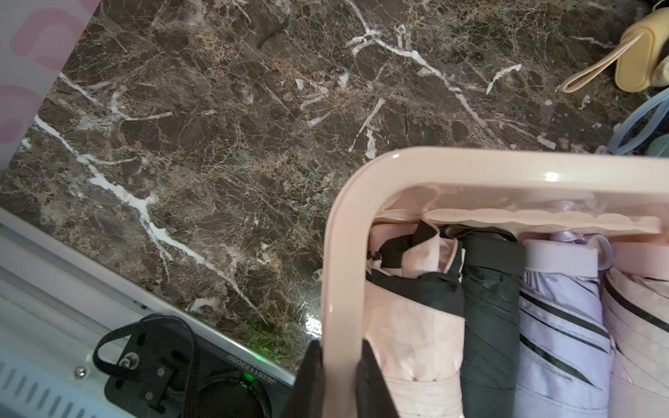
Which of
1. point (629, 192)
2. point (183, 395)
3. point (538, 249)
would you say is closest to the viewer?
point (629, 192)

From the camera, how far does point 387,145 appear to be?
0.762 feet

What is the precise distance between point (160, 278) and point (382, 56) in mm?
270

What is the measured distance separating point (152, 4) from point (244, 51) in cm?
9.5

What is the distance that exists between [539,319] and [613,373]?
0.05 metres

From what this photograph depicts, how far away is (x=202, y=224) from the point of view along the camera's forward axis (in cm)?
23.0

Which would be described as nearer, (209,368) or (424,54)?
(209,368)

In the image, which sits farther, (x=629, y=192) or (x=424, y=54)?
(x=424, y=54)

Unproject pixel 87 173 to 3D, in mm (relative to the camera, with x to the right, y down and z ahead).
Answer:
(-218, -29, 233)

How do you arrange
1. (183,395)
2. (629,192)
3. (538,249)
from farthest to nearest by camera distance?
(183,395)
(538,249)
(629,192)

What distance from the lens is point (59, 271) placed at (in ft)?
0.75

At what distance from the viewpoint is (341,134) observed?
23.3cm

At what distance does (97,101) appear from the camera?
0.775 ft

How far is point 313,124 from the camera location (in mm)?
234

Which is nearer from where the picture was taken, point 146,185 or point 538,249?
point 538,249

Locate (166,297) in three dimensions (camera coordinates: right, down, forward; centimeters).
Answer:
(-14.4, 7.1, 22.7)

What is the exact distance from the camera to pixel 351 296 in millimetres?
83

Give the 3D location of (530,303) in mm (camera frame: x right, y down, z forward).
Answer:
(132, 59, 172)

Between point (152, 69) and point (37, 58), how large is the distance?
10.5cm

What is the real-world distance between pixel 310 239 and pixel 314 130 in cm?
9.1

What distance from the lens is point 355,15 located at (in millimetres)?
238

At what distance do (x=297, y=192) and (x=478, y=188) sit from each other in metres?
0.16

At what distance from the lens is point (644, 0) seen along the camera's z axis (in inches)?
9.31
